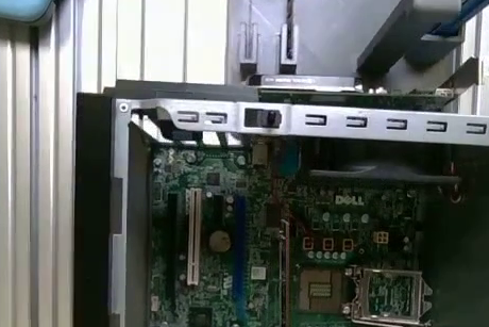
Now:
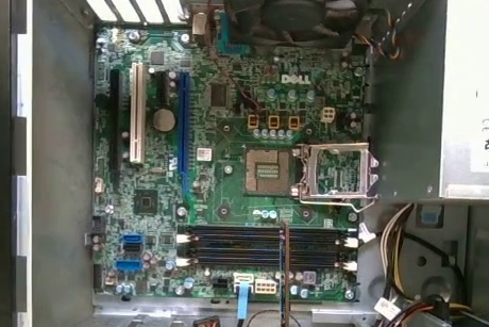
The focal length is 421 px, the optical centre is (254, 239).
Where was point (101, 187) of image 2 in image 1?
[157, 305]
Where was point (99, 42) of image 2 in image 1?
[156, 162]
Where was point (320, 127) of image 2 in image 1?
[372, 246]
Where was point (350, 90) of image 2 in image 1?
[402, 211]
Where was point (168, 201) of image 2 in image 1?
[222, 318]
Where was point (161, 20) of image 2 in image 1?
[218, 143]
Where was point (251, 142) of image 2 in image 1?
[305, 262]
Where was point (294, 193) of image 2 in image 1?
[346, 311]
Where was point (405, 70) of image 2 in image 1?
[469, 222]
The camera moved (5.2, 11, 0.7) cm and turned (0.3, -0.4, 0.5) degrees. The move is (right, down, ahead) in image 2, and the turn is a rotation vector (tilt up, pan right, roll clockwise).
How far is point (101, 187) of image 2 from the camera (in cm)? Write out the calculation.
Same point in image 1: (157, 305)
Lens distortion: small
With the camera's turn undone = (157, 305) rotated by (-0.3, 0.4, -0.5) degrees = (161, 308)
Shift in y = 308 − 187 = 121 px
Pixels from centre = 308 − 239 = 69 px
Depth = (focal length × move down − pixels from centre × move ahead) / shift = (421 × 11 − 69 × 0.7) / 121 = (4631 − 48.3) / 121 = 4582.7 / 121 = 37.9 cm
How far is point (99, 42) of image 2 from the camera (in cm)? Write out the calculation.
Same point in image 1: (156, 162)
Lens distortion: small
With the camera's turn undone = (156, 162) rotated by (-0.3, 0.4, -0.5) degrees = (159, 165)
Shift in y = 165 − 42 = 123 px
Pixels from centre = 165 − 239 = -74 px
Depth = (focal length × move down − pixels from centre × move ahead) / shift = (421 × 11 − (-74) × 0.7) / 123 = (4631 − (-51.8)) / 123 = 4682.8 / 123 = 38.1 cm
